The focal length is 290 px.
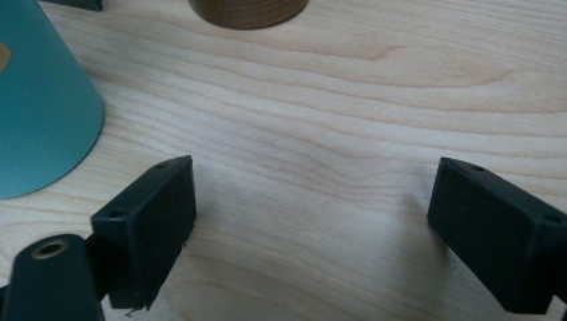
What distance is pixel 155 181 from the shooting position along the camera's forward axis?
0.232 ft

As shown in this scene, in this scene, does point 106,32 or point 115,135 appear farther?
point 106,32

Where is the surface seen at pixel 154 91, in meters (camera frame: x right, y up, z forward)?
(-0.057, 0.030, 0.128)

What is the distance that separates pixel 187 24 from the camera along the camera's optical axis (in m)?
0.148

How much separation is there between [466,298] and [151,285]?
9.0 cm

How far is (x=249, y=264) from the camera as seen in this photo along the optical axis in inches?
3.71

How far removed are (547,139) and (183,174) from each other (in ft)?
0.451

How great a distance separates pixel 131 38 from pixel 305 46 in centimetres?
8.7

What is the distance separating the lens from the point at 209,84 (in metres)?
0.130

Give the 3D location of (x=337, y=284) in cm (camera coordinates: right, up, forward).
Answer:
(1.7, -3.9, 9.1)

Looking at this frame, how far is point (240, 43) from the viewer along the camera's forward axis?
0.142 metres

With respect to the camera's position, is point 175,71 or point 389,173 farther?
point 175,71

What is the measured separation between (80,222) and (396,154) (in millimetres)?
118

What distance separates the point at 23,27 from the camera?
8.3cm

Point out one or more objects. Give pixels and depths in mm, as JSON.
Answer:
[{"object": "teal cup", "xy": [40, 107], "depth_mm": 91}]

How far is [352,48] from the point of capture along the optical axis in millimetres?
139

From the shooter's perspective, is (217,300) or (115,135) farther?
(115,135)

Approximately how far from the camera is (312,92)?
0.127m
